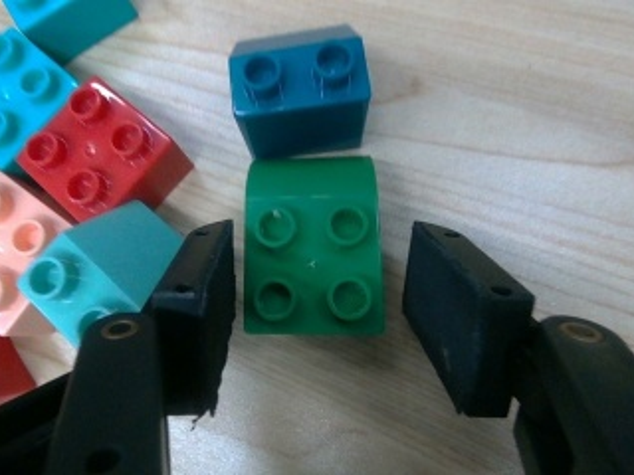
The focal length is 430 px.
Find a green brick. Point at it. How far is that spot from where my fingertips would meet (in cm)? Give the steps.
Where the fingertips would meet: at (312, 261), depth ≈ 11.2 cm
Green brick: at (312, 244), depth ≈ 8.6 cm
Forward = object depth - fingertip depth = 8.6 - 11.2 = -2.6 cm
Right of the fingertips ≈ -0.2 cm
Down from the fingertips ≈ -0.5 cm
Distance = √(forward² + right² + down²) = √((-2.6)² + (-0.2)² + (-0.5)²) = 2.7 cm
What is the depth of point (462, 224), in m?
0.116
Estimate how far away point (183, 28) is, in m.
0.138
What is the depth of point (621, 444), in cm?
4.6
